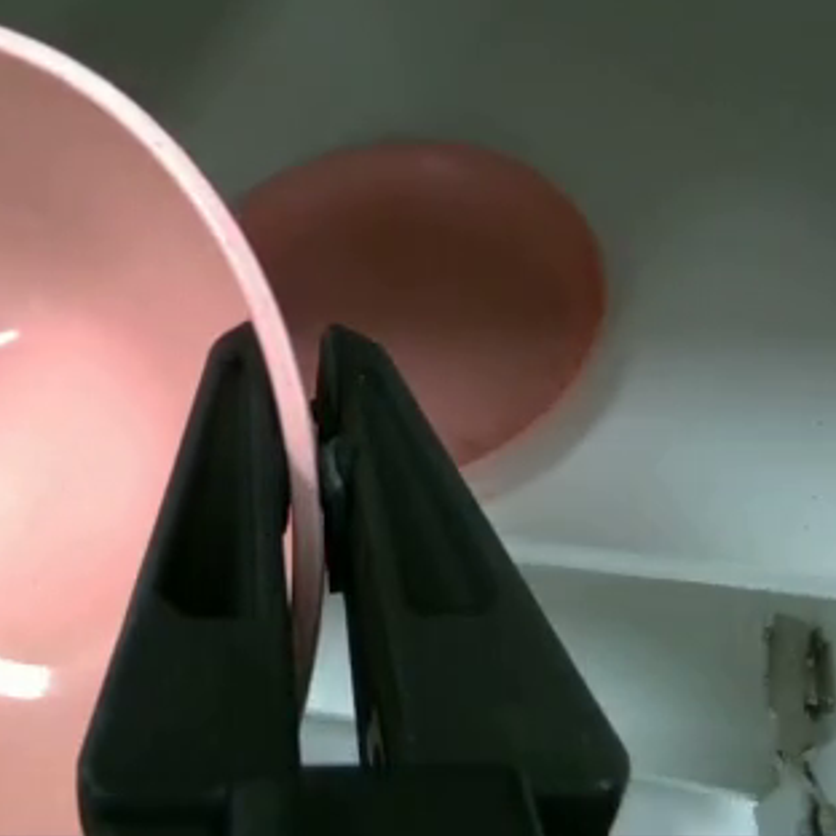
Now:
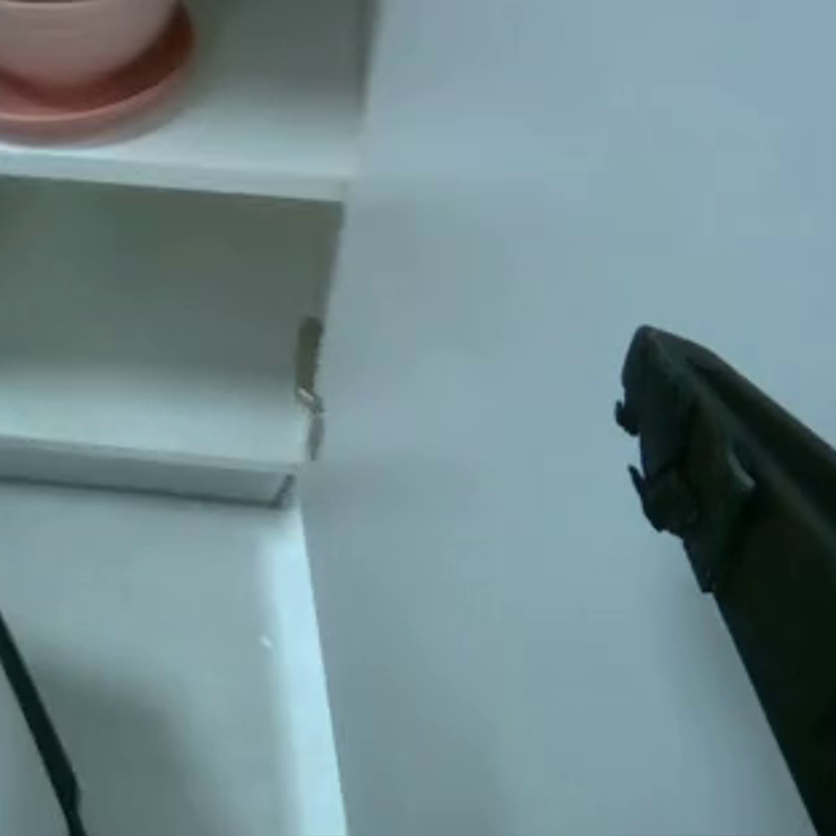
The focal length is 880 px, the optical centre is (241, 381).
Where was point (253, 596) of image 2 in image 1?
out of view
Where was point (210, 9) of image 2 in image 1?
[642, 208]
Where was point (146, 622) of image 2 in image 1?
out of view
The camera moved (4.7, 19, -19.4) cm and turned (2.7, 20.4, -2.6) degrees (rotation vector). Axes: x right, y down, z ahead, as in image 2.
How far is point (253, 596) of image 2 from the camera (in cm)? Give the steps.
Match in image 1: out of view, so can't triangulate
Depth by eye ≈ 74.8 cm
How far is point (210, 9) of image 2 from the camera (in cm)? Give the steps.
Match in image 1: (642, 208)
Lens distortion: small
Without the rotation = (642, 208) rotated by (-2.7, -20.4, 2.6) degrees = (308, 274)
Shift in y = 274 − 9 = 265 px
Pixels from centre = 274 − 381 = -107 px
Depth = (focal length × move down − pixels from centre × move ahead) / shift = (880 × 19 − (-107) × (-19.4)) / 265 = (16720 − 2075.8) / 265 = 14644.2 / 265 = 55.3 cm
